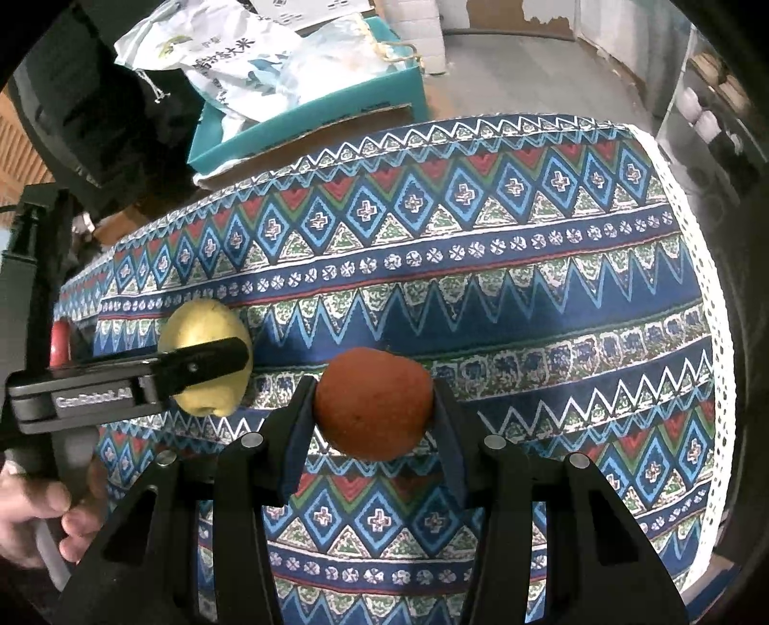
Does the red-orange fruit near (372, 406) fit in 2 cm of space side to side?
No
between the yellow fruit near (198, 322) and the red-orange fruit near (372, 406) which is further from camera
Tell me briefly.
The yellow fruit, by depth.
Tell me the distance from the viewpoint to the teal bin near (402, 87). Tell me briefly.
Close to 29.6 cm.
